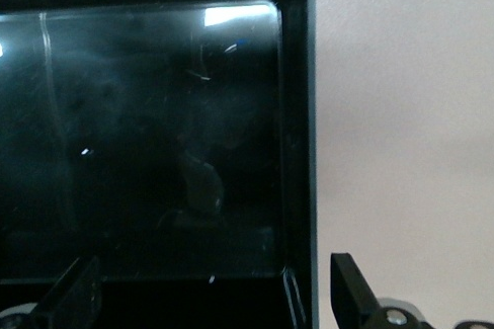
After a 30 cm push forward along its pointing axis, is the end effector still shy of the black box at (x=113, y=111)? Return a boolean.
False

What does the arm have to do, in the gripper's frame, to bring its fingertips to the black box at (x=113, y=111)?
8.6 cm to the left, 4.9 cm up, 14.6 cm forward.

